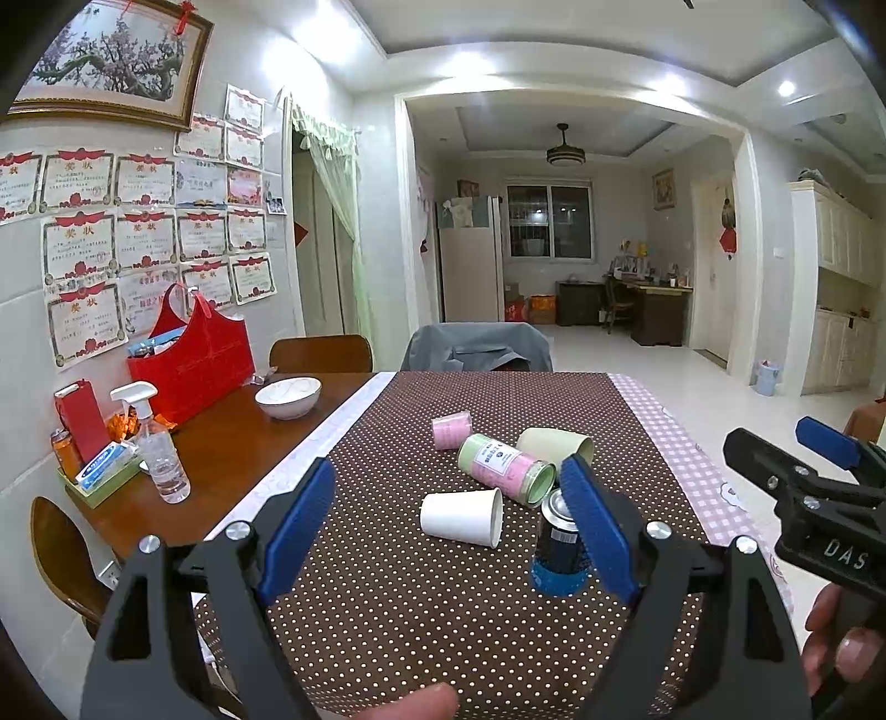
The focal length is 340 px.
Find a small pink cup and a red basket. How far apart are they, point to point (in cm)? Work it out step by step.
Small pink cup: pixel (453, 428), depth ≈ 55.9 cm
Red basket: pixel (207, 363), depth ≈ 80.5 cm
Difference in the image plane ≈ 70.2 cm
Depth difference = 80.5 − 55.9 = 24.6 cm
Distance = √(difference in the image plane² + depth difference²) = √(70.2² + 24.6²) = 74.4 cm
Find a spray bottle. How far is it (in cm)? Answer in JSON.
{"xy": [173, 478], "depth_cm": 41.8}
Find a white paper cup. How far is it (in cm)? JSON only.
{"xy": [453, 516], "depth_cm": 35.7}
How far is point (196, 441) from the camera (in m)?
0.62
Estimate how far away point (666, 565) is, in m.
0.06
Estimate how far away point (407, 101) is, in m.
2.03
